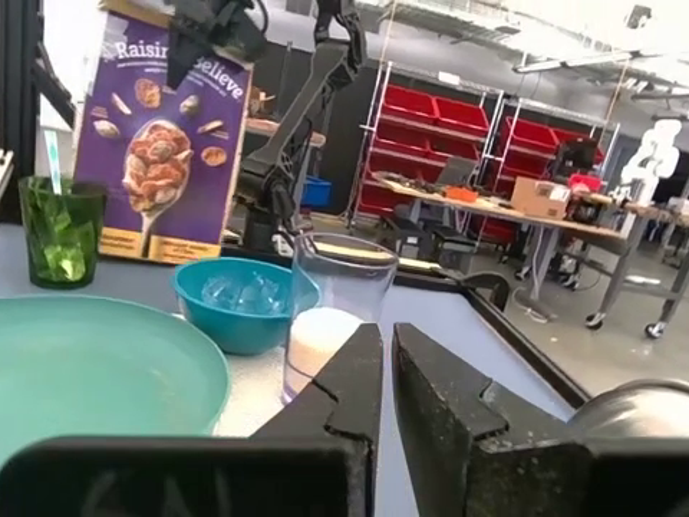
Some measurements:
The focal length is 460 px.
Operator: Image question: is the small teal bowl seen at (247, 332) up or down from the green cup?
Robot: down
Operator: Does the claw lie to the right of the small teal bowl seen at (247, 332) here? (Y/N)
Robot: Y
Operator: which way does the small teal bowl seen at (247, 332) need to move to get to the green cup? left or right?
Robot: left
